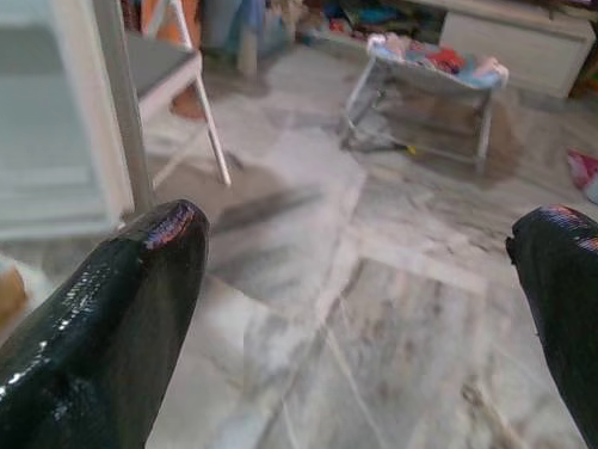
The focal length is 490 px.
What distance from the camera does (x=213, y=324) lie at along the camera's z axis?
1021mm

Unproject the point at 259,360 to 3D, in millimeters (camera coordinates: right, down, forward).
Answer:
(-77, 268, 972)

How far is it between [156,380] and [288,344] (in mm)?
949

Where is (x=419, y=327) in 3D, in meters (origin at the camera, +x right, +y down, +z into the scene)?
(0.264, 0.226, 1.053)

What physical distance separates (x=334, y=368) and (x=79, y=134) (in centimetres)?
63.1

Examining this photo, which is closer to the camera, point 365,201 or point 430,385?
point 430,385

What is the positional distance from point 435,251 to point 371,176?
1.071 feet

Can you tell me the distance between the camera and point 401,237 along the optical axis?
1254mm

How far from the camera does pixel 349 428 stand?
2.928 ft

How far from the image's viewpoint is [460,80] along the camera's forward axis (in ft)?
3.980

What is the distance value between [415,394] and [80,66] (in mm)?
805

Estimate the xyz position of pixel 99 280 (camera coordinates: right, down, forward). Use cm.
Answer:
(-2.7, 0.8, 6.8)

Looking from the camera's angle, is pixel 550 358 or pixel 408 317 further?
pixel 408 317

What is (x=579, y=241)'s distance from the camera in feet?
0.257

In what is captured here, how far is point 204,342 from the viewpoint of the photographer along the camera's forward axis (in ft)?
3.252

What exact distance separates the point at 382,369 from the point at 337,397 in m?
0.112

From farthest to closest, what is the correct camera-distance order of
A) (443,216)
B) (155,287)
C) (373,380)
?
(443,216), (373,380), (155,287)

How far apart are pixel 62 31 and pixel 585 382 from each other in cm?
63.8

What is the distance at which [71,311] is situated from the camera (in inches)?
2.50

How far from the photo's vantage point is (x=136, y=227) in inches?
3.25

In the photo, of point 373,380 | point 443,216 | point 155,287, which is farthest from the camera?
point 443,216

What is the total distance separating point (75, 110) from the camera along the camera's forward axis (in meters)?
0.650

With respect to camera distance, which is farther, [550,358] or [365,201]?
[365,201]
